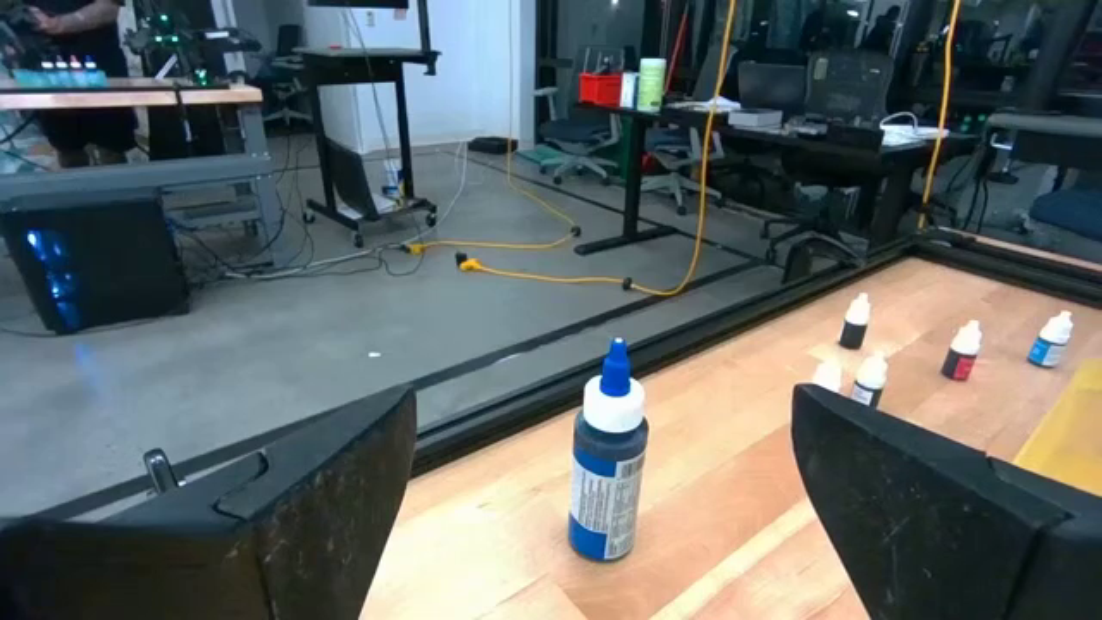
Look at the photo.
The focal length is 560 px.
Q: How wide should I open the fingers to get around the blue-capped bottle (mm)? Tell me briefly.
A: The blue-capped bottle: about 32 millimeters.
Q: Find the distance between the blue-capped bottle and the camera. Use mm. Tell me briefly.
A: Somewhere near 248 millimeters.
